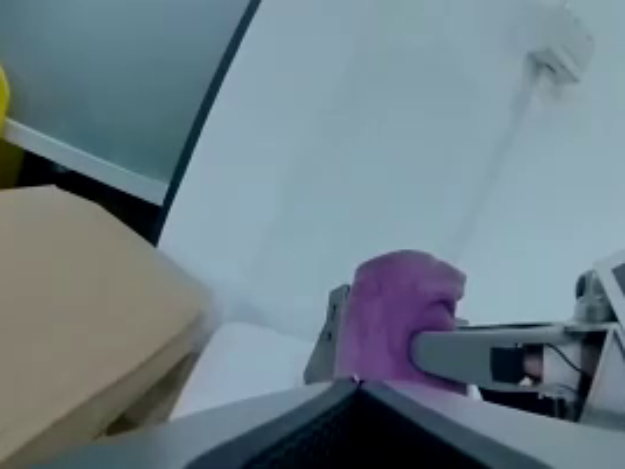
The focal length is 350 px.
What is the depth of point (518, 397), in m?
0.201
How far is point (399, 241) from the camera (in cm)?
43.9
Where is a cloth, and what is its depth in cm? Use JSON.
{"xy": [399, 309], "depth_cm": 23.8}
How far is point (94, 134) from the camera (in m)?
0.578
